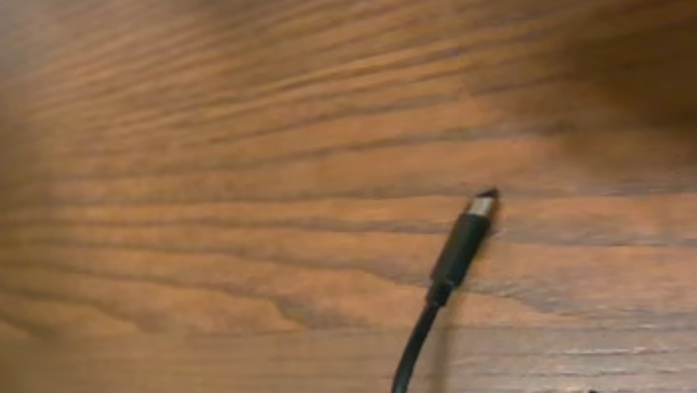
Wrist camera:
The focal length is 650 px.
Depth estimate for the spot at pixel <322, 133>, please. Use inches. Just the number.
9.1

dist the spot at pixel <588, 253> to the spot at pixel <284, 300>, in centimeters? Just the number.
10.9

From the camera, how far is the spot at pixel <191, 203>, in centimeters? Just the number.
26.5

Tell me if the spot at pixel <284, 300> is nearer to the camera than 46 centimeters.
yes

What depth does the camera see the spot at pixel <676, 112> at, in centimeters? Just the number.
17.2

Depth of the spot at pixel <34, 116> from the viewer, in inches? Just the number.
12.9

